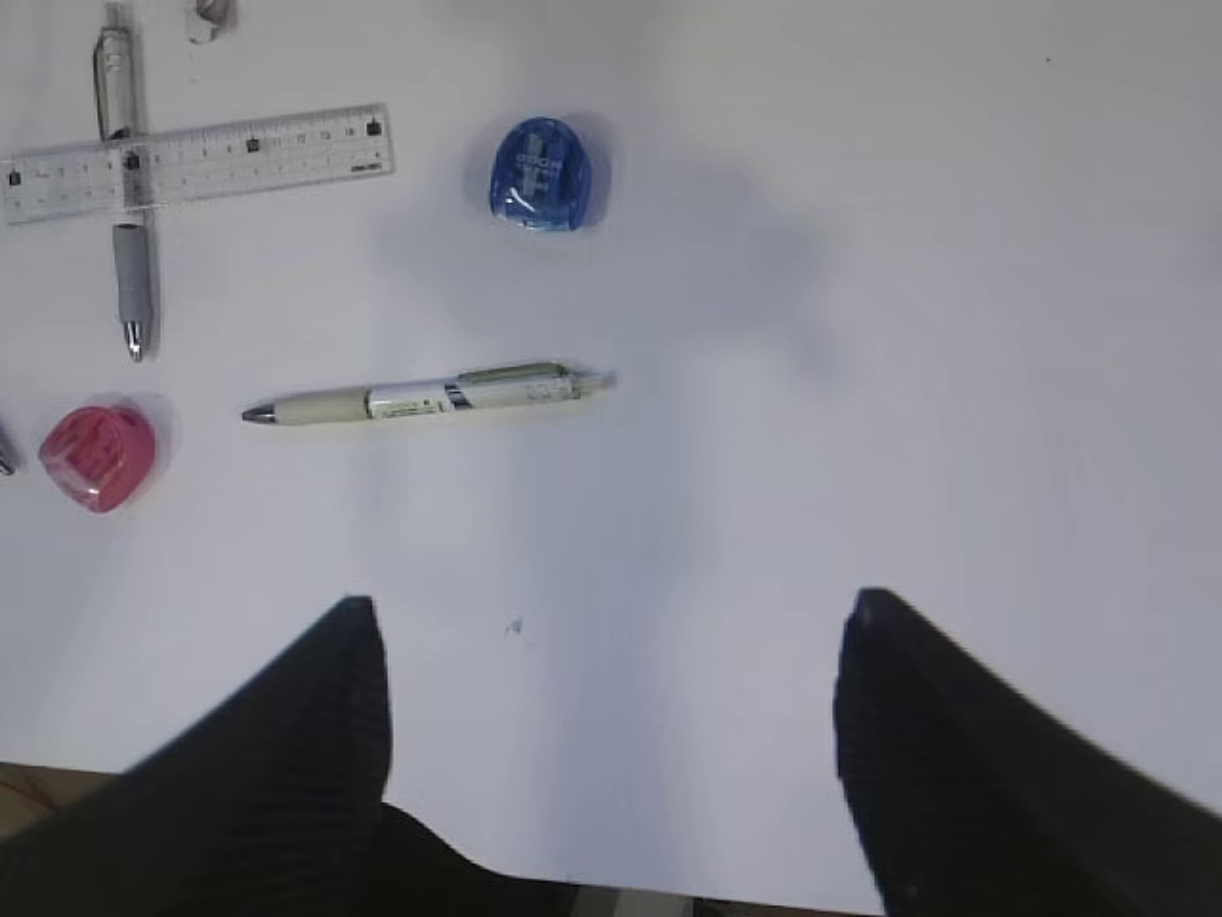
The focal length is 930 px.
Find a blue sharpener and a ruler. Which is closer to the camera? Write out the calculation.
Blue sharpener: pixel (539, 172), depth: about 35.4 cm
Ruler: pixel (201, 161), depth: about 39.1 cm
Compare the depths: 35.4 < 39.1
Closer: blue sharpener
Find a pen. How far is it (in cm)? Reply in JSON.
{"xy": [430, 400], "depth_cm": 36.7}
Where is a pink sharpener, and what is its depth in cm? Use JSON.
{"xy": [96, 453], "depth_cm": 37.8}
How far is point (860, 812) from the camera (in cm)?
11.1
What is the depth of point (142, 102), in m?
0.398
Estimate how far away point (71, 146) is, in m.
0.402
